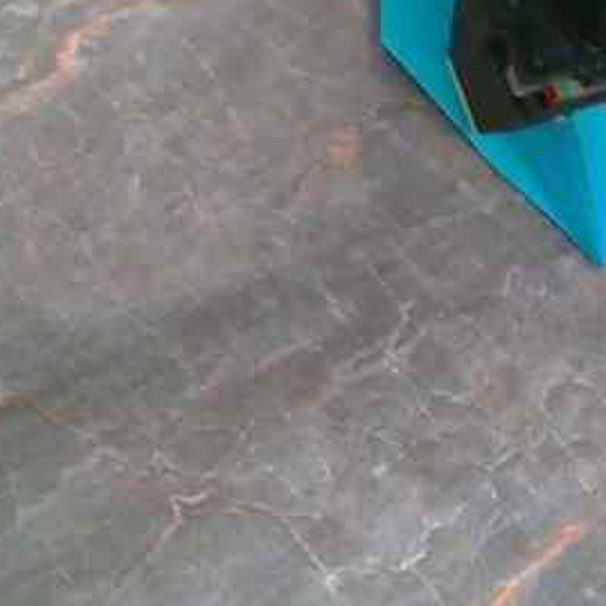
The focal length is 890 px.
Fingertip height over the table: 19.2 cm
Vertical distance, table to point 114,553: 0.0 cm
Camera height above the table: 28.8 cm
